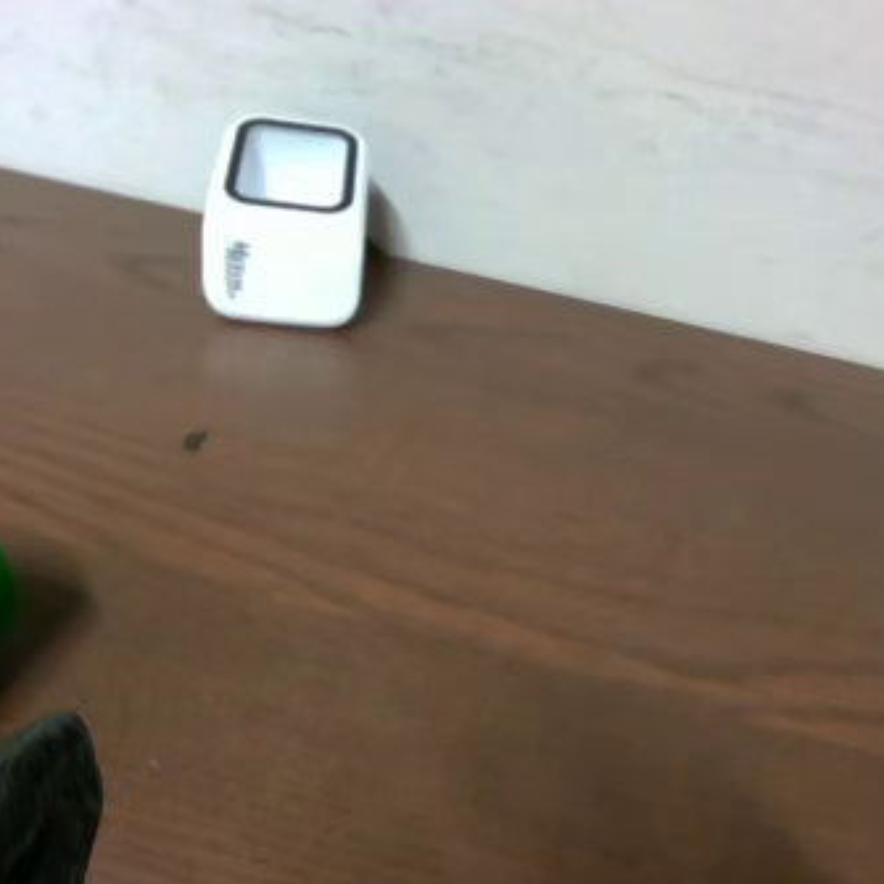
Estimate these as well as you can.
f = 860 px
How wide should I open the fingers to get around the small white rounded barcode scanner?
Around 3.4 inches across.
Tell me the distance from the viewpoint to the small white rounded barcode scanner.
That's 19.4 inches.
